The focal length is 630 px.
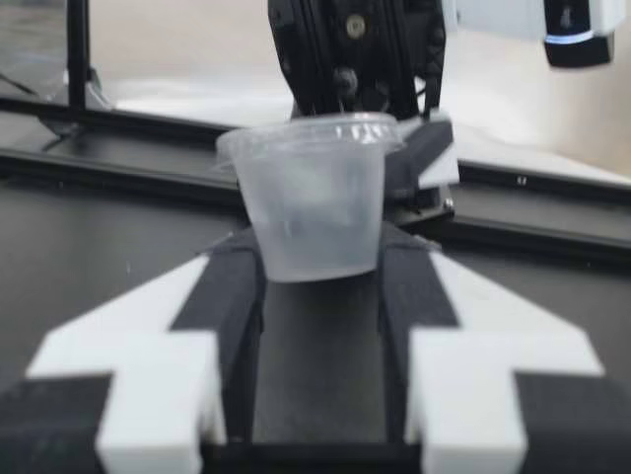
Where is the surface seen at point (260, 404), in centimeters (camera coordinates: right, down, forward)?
(-2.8, 8.5, 33.7)

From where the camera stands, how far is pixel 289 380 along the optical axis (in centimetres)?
35.8

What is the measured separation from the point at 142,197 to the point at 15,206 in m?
0.104

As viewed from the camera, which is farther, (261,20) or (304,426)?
(261,20)

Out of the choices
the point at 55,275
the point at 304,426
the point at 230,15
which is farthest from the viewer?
the point at 230,15

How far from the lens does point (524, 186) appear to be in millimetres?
704

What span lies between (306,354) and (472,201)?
0.340m

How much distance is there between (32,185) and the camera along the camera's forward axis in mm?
561

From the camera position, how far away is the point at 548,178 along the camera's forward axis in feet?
2.300

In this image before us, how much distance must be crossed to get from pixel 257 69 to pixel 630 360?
1.876 ft

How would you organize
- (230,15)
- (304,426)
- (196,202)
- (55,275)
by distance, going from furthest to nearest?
(230,15), (196,202), (55,275), (304,426)

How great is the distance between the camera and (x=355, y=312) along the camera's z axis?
1.432ft

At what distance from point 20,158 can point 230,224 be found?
224mm

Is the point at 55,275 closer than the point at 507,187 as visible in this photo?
Yes

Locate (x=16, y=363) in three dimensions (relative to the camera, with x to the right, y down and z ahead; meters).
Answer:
(-0.160, 0.064, 0.339)

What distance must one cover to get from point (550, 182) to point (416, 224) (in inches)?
9.67

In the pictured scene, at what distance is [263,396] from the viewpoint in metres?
0.343

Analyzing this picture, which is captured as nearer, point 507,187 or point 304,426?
point 304,426

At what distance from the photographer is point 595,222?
0.651 metres

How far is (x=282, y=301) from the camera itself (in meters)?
0.435

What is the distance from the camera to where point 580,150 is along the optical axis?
2.765ft

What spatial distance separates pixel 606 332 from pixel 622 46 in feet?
1.572

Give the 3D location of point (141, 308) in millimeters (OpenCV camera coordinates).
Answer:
(-22, 8, 80)
